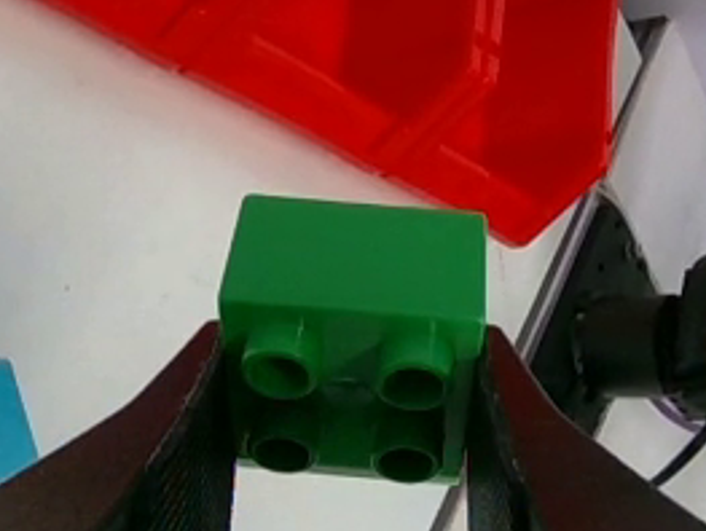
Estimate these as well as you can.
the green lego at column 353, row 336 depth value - 5 inches
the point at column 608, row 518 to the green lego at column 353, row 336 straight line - 2 inches
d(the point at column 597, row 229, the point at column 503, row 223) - 6 inches
